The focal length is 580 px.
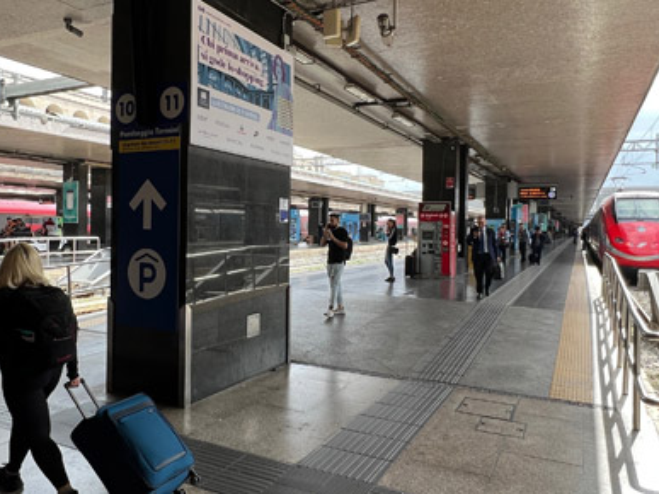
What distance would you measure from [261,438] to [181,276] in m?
1.42

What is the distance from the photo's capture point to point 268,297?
580cm

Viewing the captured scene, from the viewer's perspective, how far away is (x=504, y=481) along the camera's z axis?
3432mm

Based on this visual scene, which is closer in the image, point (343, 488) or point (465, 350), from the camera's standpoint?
point (343, 488)

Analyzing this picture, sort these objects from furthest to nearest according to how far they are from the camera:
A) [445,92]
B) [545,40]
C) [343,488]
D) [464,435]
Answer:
[445,92]
[545,40]
[464,435]
[343,488]

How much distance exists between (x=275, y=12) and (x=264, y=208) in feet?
6.68

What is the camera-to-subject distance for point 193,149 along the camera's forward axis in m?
4.62

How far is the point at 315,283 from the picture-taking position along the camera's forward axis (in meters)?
13.9

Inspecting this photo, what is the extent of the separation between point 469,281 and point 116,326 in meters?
11.6

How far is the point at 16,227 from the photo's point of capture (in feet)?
88.6

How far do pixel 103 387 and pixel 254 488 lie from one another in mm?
2413

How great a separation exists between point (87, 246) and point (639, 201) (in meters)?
21.2

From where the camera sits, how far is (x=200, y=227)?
15.7 feet

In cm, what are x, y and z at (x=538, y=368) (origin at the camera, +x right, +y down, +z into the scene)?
(214, 126, 615)

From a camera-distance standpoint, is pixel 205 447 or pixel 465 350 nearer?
pixel 205 447

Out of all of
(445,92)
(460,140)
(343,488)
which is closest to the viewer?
(343,488)

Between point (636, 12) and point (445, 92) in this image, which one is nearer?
point (636, 12)

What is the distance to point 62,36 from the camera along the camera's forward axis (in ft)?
25.4

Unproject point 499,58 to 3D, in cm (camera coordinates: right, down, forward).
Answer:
(249, -278, 879)

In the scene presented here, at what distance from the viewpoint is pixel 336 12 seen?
6064 millimetres

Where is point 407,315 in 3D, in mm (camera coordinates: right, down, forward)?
(1225, 1097, 9372)

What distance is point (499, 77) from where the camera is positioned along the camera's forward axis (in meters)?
9.88

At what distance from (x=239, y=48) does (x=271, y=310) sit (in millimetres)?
2515
